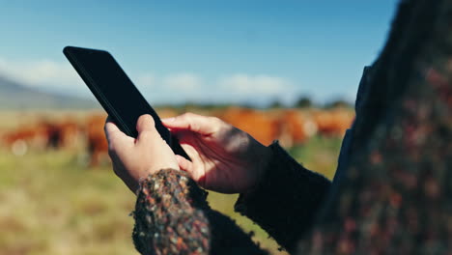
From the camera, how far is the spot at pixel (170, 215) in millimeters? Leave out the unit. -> 463
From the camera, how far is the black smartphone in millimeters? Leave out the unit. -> 617
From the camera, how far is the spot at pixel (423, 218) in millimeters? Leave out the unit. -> 362
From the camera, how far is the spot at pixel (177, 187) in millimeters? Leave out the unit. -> 483
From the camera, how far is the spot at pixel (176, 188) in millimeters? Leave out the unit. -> 482
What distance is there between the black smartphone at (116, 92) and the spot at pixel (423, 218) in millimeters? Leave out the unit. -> 335
